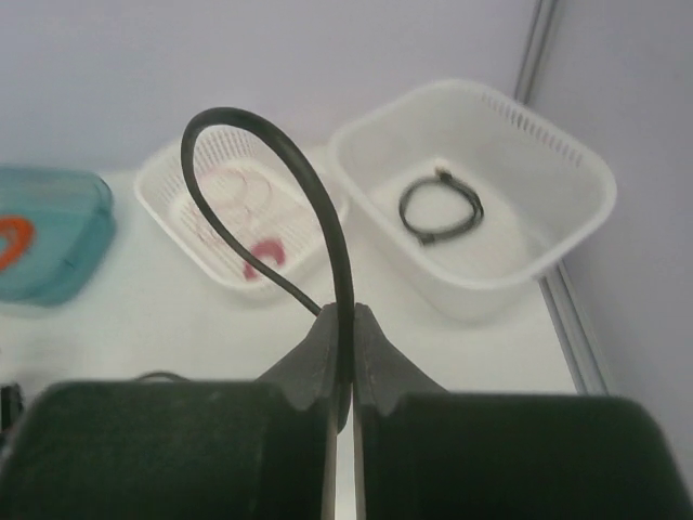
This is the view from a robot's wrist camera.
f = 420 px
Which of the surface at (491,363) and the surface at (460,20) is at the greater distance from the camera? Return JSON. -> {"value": "surface at (460,20)"}
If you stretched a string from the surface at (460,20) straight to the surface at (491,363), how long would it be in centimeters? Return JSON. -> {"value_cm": 51.3}
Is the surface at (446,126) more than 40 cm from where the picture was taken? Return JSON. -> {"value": true}
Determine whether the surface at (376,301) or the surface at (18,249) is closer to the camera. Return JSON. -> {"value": "surface at (376,301)"}
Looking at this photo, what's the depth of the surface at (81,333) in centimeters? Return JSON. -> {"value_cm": 64.8}
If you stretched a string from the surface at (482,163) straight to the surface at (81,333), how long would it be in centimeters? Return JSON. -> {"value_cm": 70.1}
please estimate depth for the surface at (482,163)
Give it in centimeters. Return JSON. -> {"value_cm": 71.2}
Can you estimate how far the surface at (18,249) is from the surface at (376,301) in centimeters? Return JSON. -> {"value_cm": 64.9}
